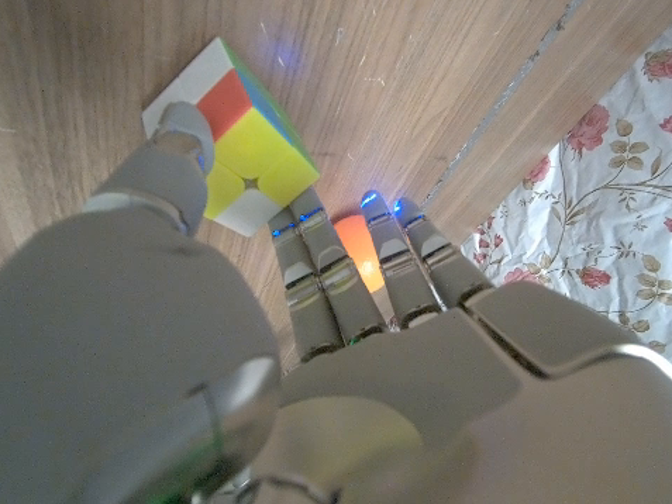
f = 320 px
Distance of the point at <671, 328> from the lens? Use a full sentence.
The distance between the lens and the point at <671, 328> is 395 millimetres.
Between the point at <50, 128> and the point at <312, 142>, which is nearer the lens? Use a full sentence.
When the point at <312, 142> and the point at <50, 128> are compared by distance to the camera, the closer is the point at <50, 128>.
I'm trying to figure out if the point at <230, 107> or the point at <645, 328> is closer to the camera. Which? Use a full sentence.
Weighing the point at <230, 107> against the point at <645, 328> for camera distance, the nearer is the point at <230, 107>.
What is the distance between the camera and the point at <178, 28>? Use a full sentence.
From where the picture was taken, the point at <178, 28> is about 140 millimetres away.
